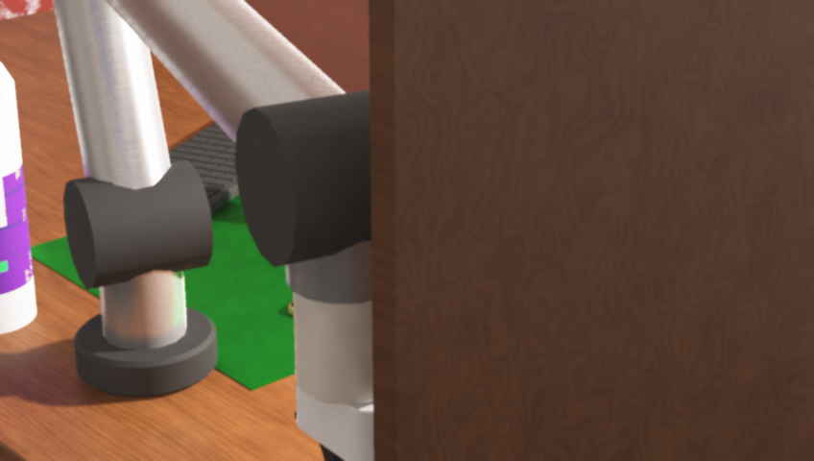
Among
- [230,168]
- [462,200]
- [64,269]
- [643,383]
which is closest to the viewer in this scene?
[462,200]

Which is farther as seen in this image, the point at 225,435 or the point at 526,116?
the point at 225,435

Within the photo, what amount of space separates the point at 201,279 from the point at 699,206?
2.380ft

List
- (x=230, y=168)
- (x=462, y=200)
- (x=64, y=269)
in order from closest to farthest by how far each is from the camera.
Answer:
(x=462, y=200) < (x=64, y=269) < (x=230, y=168)

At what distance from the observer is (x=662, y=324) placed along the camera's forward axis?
1.094 metres

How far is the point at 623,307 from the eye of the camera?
1.059 metres

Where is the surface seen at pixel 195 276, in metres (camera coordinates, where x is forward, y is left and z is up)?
(1.692, 0.215, -0.046)

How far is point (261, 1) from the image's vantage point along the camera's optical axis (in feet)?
13.218

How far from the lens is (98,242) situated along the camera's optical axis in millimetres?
1397

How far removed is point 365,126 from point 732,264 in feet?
0.984

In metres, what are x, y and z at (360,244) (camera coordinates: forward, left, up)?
(0.994, 0.028, -0.008)

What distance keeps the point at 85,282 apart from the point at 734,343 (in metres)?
0.583

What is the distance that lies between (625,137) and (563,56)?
85mm

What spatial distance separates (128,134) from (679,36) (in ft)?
1.879

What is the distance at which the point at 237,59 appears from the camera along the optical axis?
1089 mm

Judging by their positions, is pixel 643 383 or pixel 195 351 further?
pixel 195 351

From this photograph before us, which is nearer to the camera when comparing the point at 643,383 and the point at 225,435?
the point at 643,383

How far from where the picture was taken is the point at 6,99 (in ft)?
4.949

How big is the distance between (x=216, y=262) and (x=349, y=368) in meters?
0.714

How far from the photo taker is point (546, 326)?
1.011 m

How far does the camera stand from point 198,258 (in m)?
1.451

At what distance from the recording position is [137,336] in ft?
4.791

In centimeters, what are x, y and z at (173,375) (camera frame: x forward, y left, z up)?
(145.5, 20.4, -12.6)
